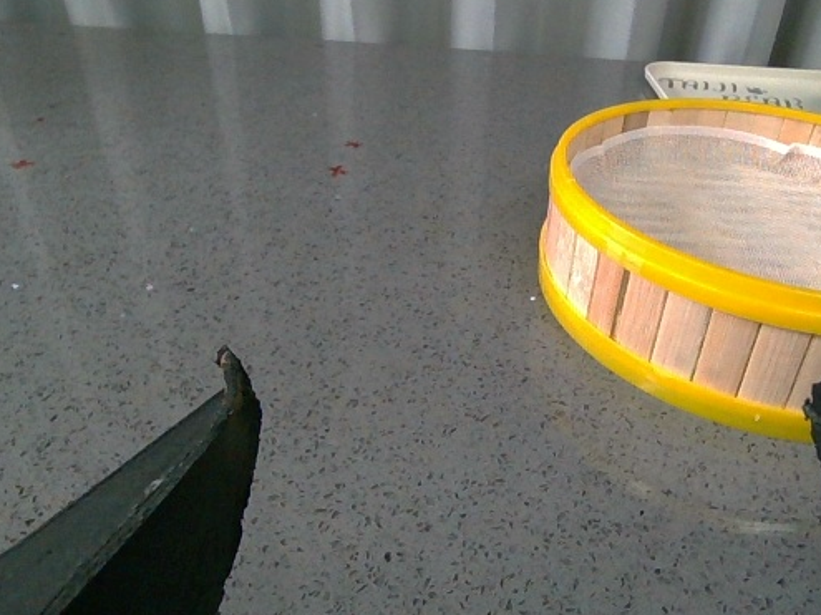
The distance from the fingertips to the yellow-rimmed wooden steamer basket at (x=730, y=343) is 174 mm.
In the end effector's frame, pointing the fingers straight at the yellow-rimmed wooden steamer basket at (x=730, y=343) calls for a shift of 90 mm to the right and 82 mm down.
